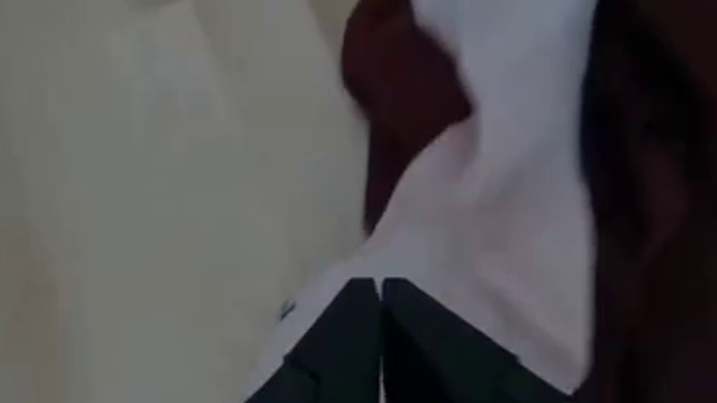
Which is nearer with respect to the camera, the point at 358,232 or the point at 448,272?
the point at 448,272

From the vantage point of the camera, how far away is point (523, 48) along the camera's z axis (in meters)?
0.188

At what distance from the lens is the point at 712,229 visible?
0.732 ft

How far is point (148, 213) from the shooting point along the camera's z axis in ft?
0.770

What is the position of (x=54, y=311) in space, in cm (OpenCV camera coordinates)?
(-11.2, 4.0, 22.6)

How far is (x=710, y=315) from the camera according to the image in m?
0.217

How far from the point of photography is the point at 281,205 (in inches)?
9.21

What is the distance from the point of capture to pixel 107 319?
0.225m

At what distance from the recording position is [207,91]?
0.811ft

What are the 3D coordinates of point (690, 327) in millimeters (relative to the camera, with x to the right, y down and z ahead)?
(108, 41, 216)

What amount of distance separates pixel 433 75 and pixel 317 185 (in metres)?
0.057

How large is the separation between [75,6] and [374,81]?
0.135 meters

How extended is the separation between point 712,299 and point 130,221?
0.671 feet

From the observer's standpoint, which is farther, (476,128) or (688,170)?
(688,170)

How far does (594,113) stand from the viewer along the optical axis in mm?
227

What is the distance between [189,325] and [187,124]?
3.02 inches

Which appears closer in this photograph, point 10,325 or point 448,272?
point 448,272

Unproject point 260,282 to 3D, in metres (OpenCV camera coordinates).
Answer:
(-0.036, 0.029, 0.227)

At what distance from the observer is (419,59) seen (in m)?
0.223

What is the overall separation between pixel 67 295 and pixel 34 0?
0.423 feet

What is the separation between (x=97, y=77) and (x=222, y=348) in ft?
0.397
